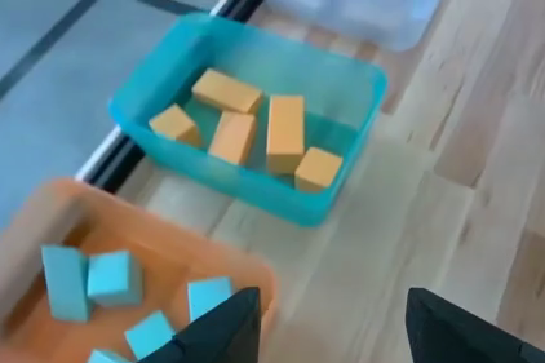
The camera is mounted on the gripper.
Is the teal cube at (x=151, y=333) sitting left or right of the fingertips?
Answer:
Left.
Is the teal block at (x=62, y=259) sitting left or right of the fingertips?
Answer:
Left.
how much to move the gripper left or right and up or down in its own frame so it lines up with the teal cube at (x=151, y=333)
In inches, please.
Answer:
The gripper should go 5 inches left and 4 inches down.
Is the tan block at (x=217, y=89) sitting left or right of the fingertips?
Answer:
Left.
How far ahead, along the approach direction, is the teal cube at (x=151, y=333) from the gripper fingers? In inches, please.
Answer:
The teal cube at (x=151, y=333): 6 inches.
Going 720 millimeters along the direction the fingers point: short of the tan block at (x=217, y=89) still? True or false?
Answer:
False.
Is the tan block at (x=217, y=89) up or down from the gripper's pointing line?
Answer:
In the gripper's frame, pointing straight at the tan block at (x=217, y=89) requires the gripper to move up.
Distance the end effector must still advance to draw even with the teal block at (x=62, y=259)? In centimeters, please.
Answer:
I'd say 17 centimeters.
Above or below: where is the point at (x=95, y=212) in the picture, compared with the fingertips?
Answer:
The point at (x=95, y=212) appears above the fingertips in the picture.
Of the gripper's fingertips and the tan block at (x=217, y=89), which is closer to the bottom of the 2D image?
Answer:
The gripper's fingertips are nearer the bottom of the 2D image than the tan block at (x=217, y=89).
